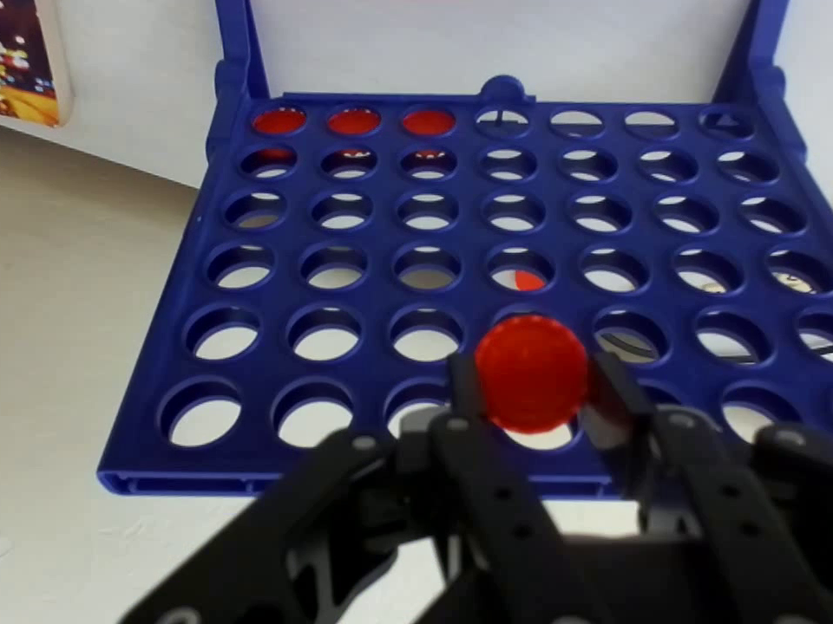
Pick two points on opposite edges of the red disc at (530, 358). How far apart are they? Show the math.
Real size ≈ 3.2 cm
Edge pixels: (522, 314), (544, 432)
Size in the image = sqrt((544 - 522)^2 + (432 - 314)^2) = 120 px
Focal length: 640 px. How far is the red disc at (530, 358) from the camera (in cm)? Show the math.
Distance = focal length * real size / size in the image = 640 * 3.2 / 120 = 17.1 cm
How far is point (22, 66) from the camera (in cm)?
31.5
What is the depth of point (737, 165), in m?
0.287
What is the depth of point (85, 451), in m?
0.342
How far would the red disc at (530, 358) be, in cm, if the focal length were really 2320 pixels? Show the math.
Distance = focal length * real size / size in the image = 2320 * 3.2 / 120 = 61.9 cm
